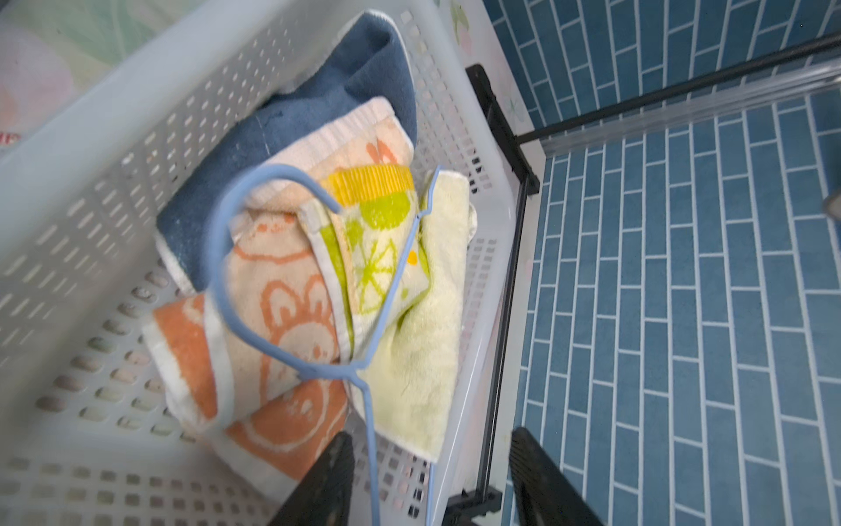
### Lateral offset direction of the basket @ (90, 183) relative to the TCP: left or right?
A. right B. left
B

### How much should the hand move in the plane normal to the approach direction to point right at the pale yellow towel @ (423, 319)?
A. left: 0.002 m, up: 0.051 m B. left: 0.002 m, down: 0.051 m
B

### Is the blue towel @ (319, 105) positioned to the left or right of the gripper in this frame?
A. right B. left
B

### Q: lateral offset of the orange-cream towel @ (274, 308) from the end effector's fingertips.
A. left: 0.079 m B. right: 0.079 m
A

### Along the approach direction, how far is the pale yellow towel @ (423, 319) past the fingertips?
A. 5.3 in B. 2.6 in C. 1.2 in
A

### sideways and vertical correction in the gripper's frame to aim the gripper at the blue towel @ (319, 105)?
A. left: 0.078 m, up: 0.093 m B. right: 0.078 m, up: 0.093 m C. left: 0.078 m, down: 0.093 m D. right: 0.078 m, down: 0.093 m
A

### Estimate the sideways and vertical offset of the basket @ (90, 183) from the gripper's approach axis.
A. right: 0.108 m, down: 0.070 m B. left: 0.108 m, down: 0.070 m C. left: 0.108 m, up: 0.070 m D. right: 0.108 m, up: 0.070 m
C

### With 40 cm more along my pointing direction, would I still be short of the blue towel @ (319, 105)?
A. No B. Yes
A

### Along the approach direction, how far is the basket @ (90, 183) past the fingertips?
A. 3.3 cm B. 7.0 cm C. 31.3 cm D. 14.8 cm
A

